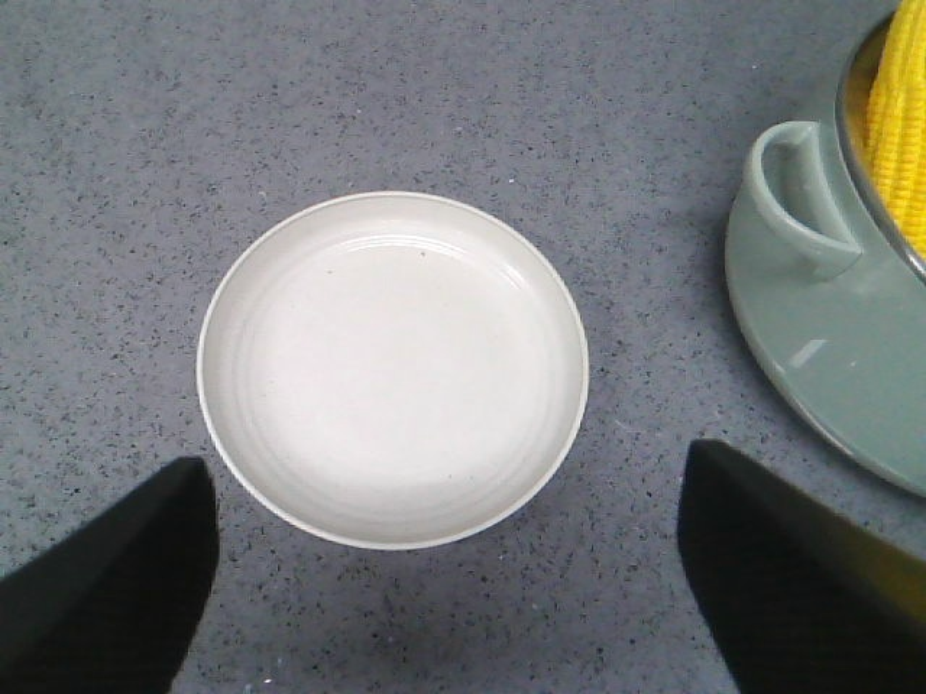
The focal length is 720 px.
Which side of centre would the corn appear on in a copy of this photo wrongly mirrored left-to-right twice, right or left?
Right
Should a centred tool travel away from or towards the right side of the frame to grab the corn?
Towards
